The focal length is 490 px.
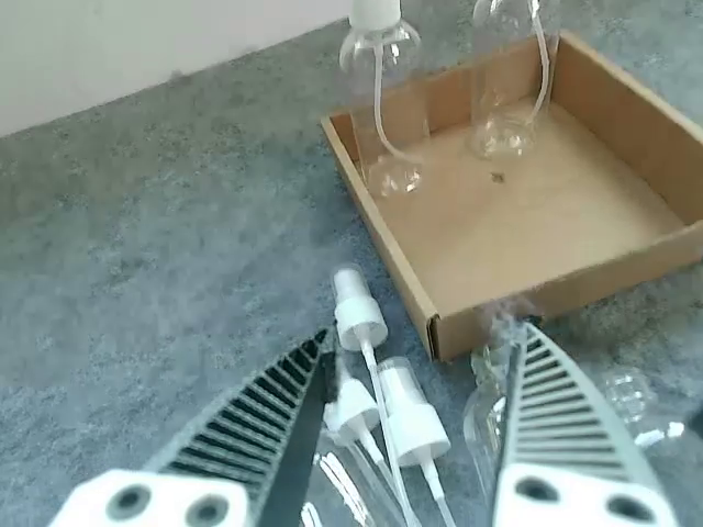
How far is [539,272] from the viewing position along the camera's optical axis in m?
0.245

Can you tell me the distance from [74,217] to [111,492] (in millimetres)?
312

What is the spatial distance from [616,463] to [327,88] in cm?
34.0

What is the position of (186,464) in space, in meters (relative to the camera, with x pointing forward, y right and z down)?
(0.083, -0.027, 0.034)

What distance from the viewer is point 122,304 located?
0.932 ft

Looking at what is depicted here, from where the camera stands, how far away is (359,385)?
0.699ft

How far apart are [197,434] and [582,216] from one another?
0.762ft

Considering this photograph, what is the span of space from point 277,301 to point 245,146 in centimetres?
13.8

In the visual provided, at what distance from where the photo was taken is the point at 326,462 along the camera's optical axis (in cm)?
21.1

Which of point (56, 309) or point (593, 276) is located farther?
point (56, 309)

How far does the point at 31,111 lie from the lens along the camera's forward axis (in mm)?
410

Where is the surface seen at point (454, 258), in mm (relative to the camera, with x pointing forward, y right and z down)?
(260, 54, -2)

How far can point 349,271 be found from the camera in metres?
0.251

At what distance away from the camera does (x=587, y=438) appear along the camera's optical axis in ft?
0.286

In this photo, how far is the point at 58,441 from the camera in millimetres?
240

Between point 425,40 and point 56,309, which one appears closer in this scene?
point 56,309

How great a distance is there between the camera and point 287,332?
0.253m

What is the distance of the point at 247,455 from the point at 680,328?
0.207m

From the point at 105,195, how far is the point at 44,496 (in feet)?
0.644

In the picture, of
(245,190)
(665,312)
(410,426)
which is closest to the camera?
(410,426)

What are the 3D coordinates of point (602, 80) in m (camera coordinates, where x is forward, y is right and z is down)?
(0.270, 0.136, -0.098)

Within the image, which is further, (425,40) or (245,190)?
(425,40)

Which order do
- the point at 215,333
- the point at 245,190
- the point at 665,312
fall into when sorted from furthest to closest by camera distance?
the point at 245,190
the point at 215,333
the point at 665,312
